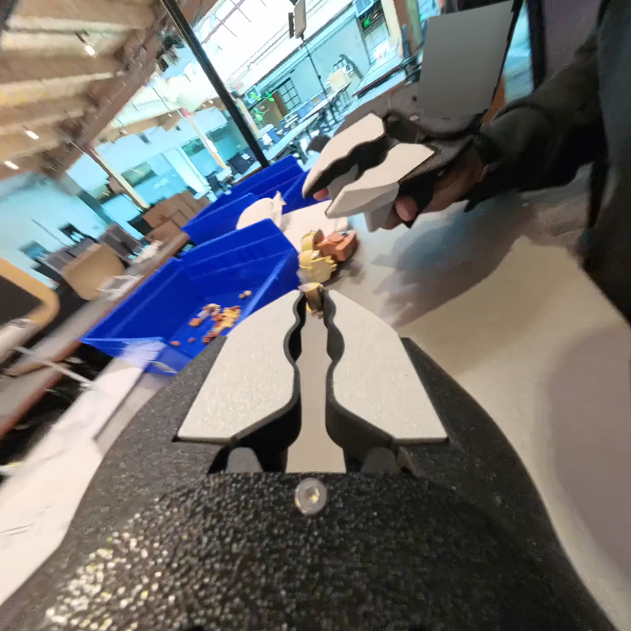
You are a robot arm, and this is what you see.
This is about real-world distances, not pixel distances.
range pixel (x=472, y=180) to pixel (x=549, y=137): 8.0 centimeters.
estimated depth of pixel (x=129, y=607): 3.7 centimeters.
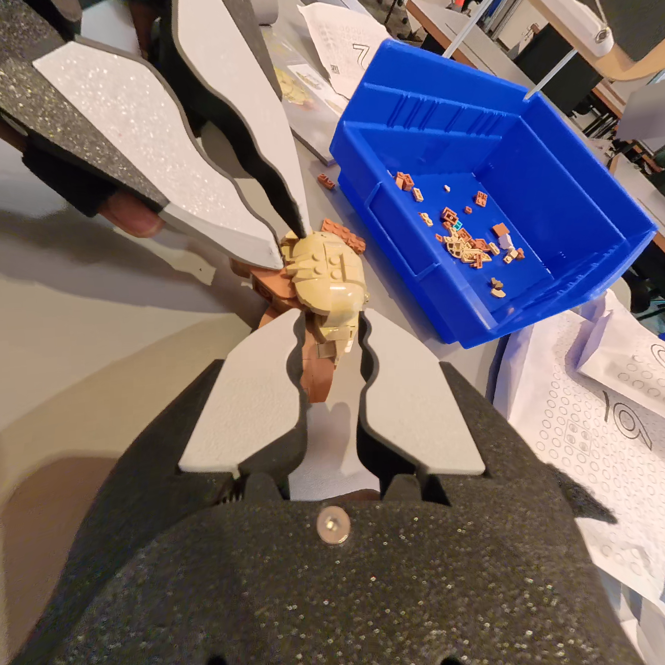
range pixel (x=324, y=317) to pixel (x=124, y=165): 9.5 centimeters.
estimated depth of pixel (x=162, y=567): 4.4 centimeters.
